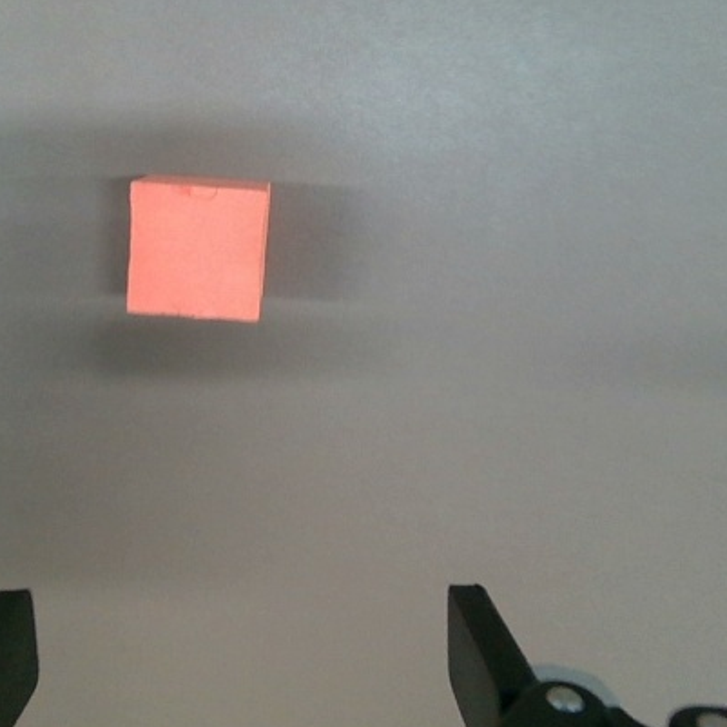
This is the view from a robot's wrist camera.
The real-world width of the orange block at pixel (x=198, y=227) is close to 6.2 centimetres.
Measured from the camera, the orange block at pixel (x=198, y=227) is 32.0 centimetres away.
